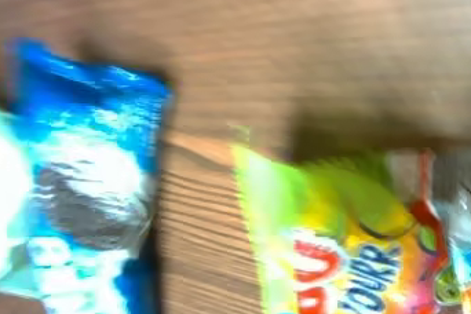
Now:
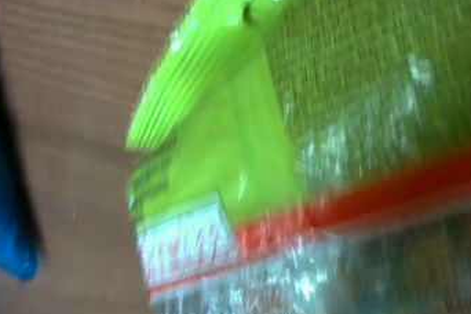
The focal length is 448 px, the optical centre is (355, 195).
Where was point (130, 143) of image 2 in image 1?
[262, 282]
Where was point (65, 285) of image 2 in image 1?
out of view
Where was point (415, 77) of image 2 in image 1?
out of view
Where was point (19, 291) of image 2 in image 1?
out of view
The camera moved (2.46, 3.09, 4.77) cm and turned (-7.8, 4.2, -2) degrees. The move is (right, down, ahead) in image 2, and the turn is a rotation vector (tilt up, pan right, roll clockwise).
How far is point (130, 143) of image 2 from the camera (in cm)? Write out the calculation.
In image 1: (262, 282)
Lens distortion: small
With the camera's turn undone = (262, 282) rotated by (7.8, -4.2, 2) degrees = (227, 217)
Shift in x = 227 - 130 = 97 px
Pixels from centre = 227 - 355 = -128 px
Depth = (focal length × move right - pixels from centre × move ahead) / shift = (448 × 2.46 - (-128) × 4.77) / 97 = (1102.08 - (-610.56)) / 97 = 1712.64 / 97 = 17.7 cm
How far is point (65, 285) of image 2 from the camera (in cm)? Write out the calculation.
In image 1: out of view, so can't triangulate
Depth by eye ≈ 24.6 cm
